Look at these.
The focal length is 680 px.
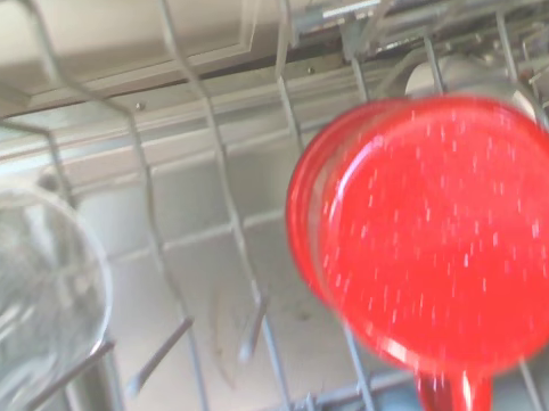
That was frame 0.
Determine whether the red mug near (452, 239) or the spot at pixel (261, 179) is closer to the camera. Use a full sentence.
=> Of the red mug near (452, 239) and the spot at pixel (261, 179), the one in front from the camera's view is the red mug near (452, 239).
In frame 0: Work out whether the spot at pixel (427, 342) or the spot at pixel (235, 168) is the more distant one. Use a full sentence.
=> For the spot at pixel (427, 342) versus the spot at pixel (235, 168), the deeper object is the spot at pixel (235, 168).
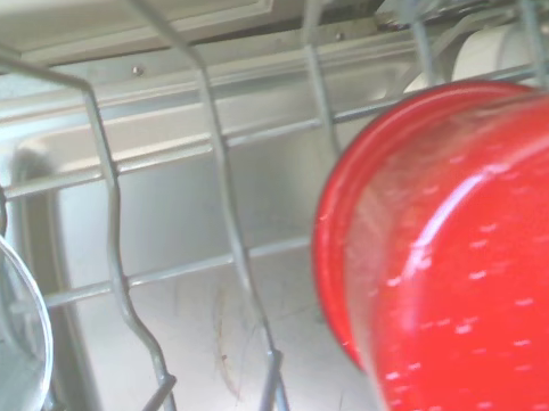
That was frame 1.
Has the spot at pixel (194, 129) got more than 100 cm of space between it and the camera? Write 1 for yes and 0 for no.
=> 0
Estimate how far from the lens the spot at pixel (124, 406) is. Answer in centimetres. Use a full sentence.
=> The camera's distance to the spot at pixel (124, 406) comes out to 47.5 cm.
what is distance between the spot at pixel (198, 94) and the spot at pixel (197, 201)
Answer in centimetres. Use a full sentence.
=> The real-world distance between the spot at pixel (198, 94) and the spot at pixel (197, 201) is approximately 7.8 cm.
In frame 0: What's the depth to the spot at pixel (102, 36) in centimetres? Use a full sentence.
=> Along the camera's viewing axis, the spot at pixel (102, 36) is 56.1 cm out.
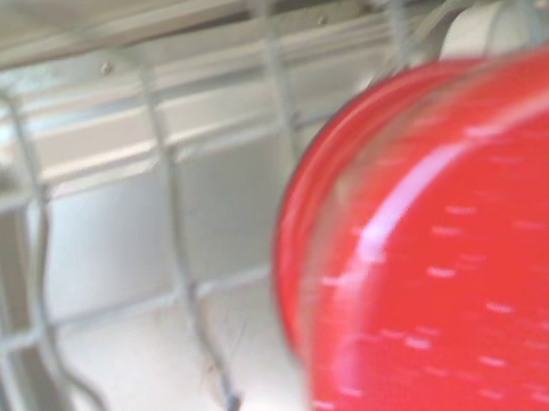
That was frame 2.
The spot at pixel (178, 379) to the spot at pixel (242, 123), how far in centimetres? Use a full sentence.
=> The spot at pixel (242, 123) lies at a distance from the spot at pixel (178, 379) of about 18.1 cm.
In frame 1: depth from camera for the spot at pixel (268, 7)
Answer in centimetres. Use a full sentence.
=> Seen from the camera, the spot at pixel (268, 7) lies at a depth of 60.9 cm.
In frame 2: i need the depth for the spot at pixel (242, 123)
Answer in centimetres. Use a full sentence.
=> The range from the camera to the spot at pixel (242, 123) is 47.1 cm.
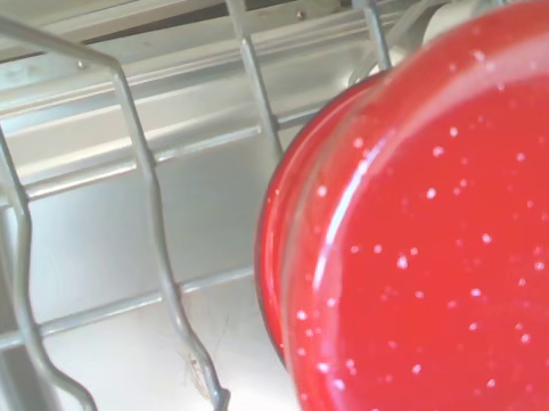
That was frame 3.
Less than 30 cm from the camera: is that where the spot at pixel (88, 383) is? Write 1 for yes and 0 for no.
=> 0
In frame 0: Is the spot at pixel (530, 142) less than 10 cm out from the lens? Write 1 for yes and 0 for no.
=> 0
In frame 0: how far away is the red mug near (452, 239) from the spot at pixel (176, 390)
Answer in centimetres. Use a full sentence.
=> The direct distance between the spot at pixel (176, 390) and the red mug near (452, 239) works out to 42.6 cm.
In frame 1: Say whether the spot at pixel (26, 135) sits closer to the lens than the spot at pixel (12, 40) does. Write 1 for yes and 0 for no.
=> 1
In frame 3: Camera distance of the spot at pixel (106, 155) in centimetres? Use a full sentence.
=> The distance between the lens and the spot at pixel (106, 155) is 44.6 cm.
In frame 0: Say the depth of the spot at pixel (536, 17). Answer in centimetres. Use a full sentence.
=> The range from the camera to the spot at pixel (536, 17) is 58.0 cm.
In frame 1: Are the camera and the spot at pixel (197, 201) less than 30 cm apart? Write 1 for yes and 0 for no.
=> 0
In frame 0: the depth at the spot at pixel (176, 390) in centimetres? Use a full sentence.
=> Measured from the camera, the spot at pixel (176, 390) is 57.0 cm away.
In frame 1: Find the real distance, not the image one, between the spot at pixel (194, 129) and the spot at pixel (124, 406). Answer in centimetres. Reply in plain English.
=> Straight-line distance, the spot at pixel (194, 129) to the spot at pixel (124, 406): 19.5 cm.
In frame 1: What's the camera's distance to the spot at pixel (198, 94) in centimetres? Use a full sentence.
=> Relative to the camera, the spot at pixel (198, 94) sits at a depth of 46.7 cm.
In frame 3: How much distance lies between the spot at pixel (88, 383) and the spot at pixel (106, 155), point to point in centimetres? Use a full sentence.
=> A straight line from the spot at pixel (88, 383) to the spot at pixel (106, 155) would be 15.1 cm long.
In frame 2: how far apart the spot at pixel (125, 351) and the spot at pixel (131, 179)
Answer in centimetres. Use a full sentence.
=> The spot at pixel (125, 351) and the spot at pixel (131, 179) sit about 11.6 cm from each other.
